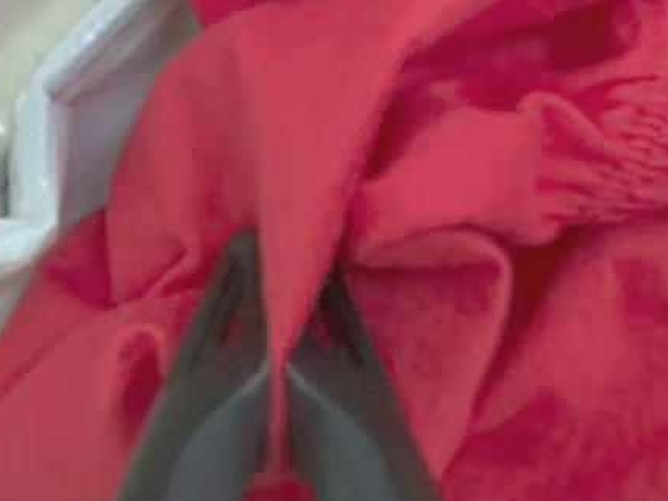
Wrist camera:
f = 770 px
- What is the distance between the camera and the spot at pixel [586, 31]? A rough figure will do. Don't use digits.
- Eleven centimetres.
- Tell me how far into the scene the spot at pixel [532, 110] sits, measured from the camera. A rough figure will do. Don't use digits.
- Ten centimetres.
- Range to the spot at pixel [578, 44]? A rough figure will do. Don't use digits.
- Eleven centimetres.
- How far back from the lens is the spot at pixel [47, 19]? A rough figure will do. Don't use digits.
- Ten centimetres.
- How much distance separates the camera from the spot at pixel [50, 220]? A rough figure will do. Don't use digits.
- Eleven centimetres.
- Quick one: depth of the spot at pixel [10, 209]? A rough figure will do. Don't use digits.
- Eleven centimetres.
